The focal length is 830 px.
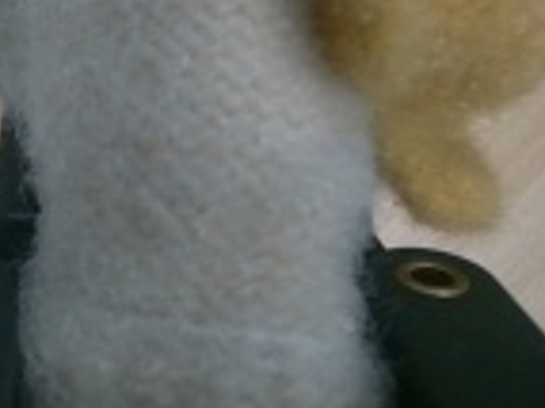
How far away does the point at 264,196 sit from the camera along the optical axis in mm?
73

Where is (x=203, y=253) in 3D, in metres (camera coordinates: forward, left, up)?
(0.072, 0.006, -0.004)

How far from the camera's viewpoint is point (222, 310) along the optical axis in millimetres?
71

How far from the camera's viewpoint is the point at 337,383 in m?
0.073

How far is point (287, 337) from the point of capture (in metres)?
0.073

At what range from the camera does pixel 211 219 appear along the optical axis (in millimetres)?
72

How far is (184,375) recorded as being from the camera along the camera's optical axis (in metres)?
0.070

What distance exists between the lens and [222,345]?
0.071 meters

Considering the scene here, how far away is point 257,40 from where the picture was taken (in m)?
0.071

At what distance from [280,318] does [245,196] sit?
0.011 m

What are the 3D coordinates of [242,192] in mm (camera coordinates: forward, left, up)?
(72, 3, 1)
